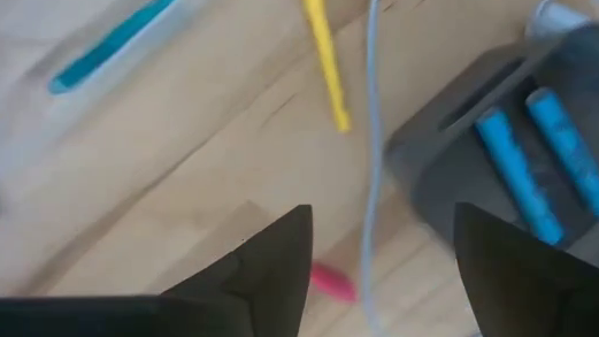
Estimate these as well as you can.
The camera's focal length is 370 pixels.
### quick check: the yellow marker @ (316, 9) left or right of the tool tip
left

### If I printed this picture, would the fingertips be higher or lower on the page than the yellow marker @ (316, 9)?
lower

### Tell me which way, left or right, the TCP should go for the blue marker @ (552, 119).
right

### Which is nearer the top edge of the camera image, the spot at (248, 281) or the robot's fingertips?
the robot's fingertips

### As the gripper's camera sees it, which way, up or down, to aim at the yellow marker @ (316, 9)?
up

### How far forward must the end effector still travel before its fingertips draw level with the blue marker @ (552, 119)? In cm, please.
about 15cm

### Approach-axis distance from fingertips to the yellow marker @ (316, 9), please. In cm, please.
about 15cm

